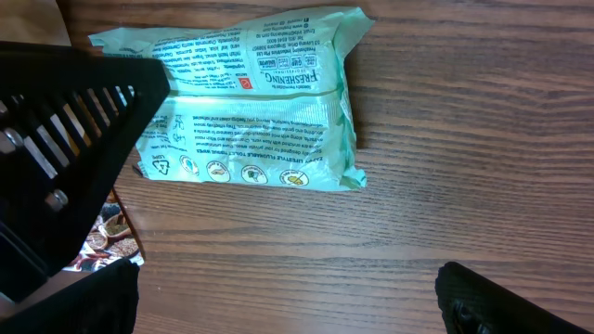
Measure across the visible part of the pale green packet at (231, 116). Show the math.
True span ≈ 6.7 cm
Edge pixels: (231, 27), (231, 183)
Apparent span = 183 - 27 = 156 px
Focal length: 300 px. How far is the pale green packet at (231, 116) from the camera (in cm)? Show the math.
Distance = focal length · true span / apparent span = 300 · 6.7 / 156 = 12.9 cm
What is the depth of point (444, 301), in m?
0.091
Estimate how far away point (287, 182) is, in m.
0.133
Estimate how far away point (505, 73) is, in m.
0.120
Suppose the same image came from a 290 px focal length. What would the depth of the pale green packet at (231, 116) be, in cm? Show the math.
Distance = focal length · true span / apparent span = 290 · 6.7 / 156 = 12.5 cm
